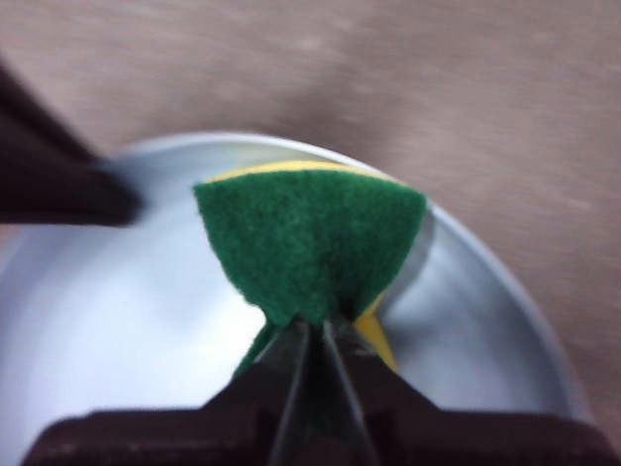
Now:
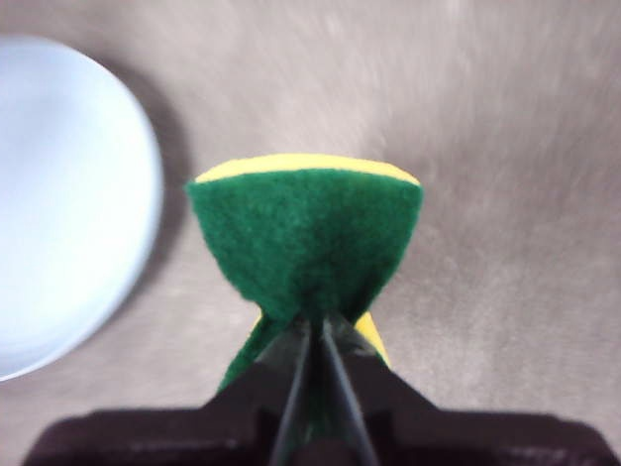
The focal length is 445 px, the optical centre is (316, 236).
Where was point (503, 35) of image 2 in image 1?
out of view
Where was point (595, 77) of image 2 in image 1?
out of view
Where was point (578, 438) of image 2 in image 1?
on the gripper
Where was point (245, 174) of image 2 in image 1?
moved
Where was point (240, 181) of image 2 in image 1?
moved
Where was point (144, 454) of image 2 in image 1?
on the gripper
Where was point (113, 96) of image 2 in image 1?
hidden
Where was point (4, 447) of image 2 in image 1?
out of view
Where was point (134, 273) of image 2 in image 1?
hidden
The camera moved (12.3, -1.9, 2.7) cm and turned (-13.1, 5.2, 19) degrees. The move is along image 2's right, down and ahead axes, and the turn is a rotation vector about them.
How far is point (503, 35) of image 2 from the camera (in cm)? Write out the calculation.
In image 1: out of view, so can't triangulate
Depth by eye ≈ 27.0 cm
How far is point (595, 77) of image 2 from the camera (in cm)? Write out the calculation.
In image 1: out of view, so can't triangulate
Depth by eye ≈ 25.9 cm
